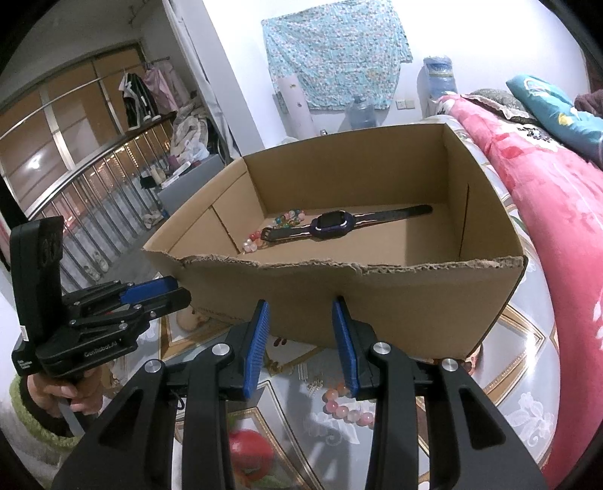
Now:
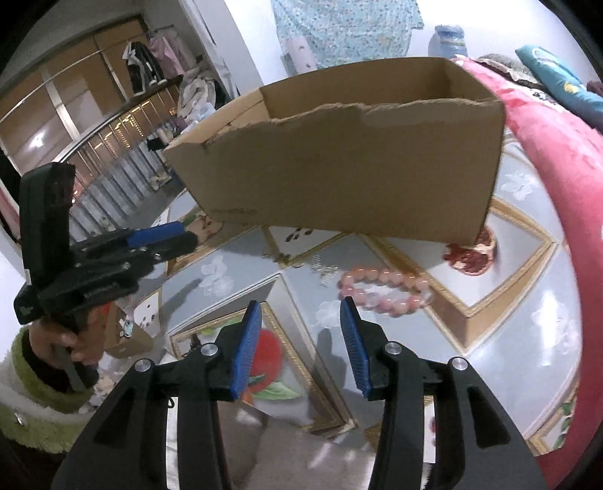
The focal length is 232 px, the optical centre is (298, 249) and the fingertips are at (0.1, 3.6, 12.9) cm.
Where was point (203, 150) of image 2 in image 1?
[182, 266]
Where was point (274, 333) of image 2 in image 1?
[265, 437]
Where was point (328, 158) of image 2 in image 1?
[316, 298]
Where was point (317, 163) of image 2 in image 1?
[304, 299]
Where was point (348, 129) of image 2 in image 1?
[341, 282]
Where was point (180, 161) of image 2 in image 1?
[159, 264]
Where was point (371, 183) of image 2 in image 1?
[359, 319]
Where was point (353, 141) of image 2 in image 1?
[343, 290]
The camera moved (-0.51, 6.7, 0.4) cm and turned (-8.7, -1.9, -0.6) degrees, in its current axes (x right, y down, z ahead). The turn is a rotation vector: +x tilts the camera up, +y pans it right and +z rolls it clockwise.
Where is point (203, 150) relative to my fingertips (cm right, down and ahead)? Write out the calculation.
Same point in image 1: (182, 266)
Lens distortion: too large to triangulate
Depth by eye ≈ 17.6 cm
Right of the camera ≈ -8.3 cm
Down from the camera ≈ -8.5 cm
From the fingertips = (right, down, depth) - fingertips = (-8.3, -8.5, 17.6) - (0.1, 3.6, 12.9) = (-8.4, -12.1, 4.7) cm
Is that point where the fingertips would close? no
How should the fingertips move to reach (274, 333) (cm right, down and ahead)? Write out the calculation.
Same point in image 1: (265, 437)
Lens distortion: too large to triangulate
Depth by eye ≈ 15.6 cm
Right of the camera ≈ -1.7 cm
Down from the camera ≈ 6.0 cm
From the fingertips = (right, down, depth) - fingertips = (-1.7, 6.0, 15.6) - (0.1, 3.6, 12.9) = (-1.8, 2.4, 2.7) cm
Is that point where the fingertips would close? no
